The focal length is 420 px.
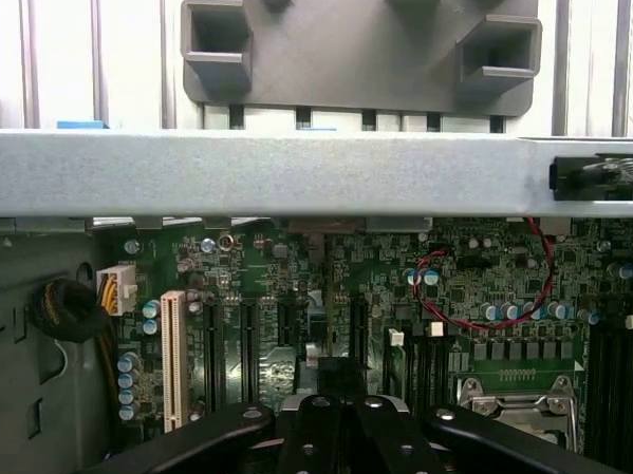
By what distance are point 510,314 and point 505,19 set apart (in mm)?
157

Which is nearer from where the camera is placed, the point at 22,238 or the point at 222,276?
the point at 22,238

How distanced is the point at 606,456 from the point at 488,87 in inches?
9.08

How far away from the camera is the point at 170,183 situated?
0.264 feet

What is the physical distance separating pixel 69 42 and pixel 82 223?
0.17m

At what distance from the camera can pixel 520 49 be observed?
0.21 metres

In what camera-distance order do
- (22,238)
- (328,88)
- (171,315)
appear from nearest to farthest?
(22,238), (171,315), (328,88)

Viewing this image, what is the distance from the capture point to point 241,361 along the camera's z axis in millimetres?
234

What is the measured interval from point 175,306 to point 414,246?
5.29 inches

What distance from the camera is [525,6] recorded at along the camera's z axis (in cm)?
24.7

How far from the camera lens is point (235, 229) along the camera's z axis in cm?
23.1

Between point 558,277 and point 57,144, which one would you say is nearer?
point 57,144

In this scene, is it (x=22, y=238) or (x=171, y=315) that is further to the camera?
(x=171, y=315)

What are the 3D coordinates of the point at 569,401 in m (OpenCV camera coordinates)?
(0.149, 0.098, 0.241)

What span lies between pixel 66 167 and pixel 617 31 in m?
0.32

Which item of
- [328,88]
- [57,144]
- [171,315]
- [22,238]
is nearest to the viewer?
[57,144]

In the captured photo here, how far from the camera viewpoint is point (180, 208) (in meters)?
0.08

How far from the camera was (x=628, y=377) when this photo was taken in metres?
0.24

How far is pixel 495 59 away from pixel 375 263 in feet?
0.44

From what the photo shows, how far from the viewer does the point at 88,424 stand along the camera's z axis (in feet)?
0.70

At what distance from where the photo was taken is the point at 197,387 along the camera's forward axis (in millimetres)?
233

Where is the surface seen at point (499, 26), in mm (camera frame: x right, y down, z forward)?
(92, -106, 208)

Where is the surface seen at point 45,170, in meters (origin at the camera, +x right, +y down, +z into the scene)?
(-0.052, -0.013, 0.079)
